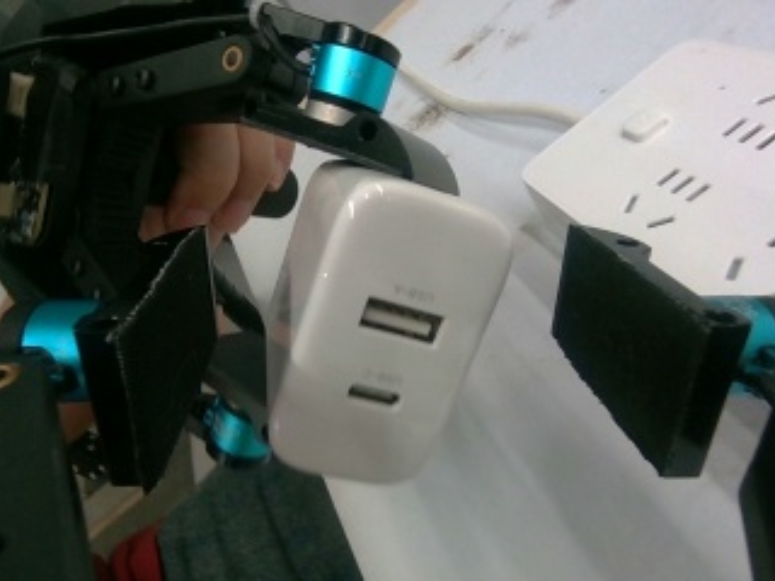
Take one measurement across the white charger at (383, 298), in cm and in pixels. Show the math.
True size ≈ 4.8 cm
Opposite edges: (326, 472), (421, 187)
Size in pixels = sqrt((421 - 326)^2 + (472 - 187)^2) = 300 px
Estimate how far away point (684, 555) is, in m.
0.142
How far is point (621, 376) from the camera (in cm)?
9.4
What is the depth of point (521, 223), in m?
0.248
